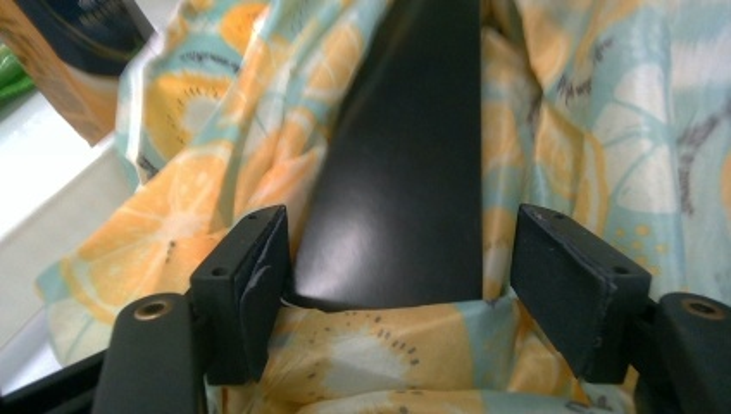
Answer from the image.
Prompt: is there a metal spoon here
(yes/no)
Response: No.

Prompt: Find the distance between the point at (118, 135) and the camera. No need to be exact. Tell me briefly.
Response: The camera depth at the point at (118, 135) is 147 mm.

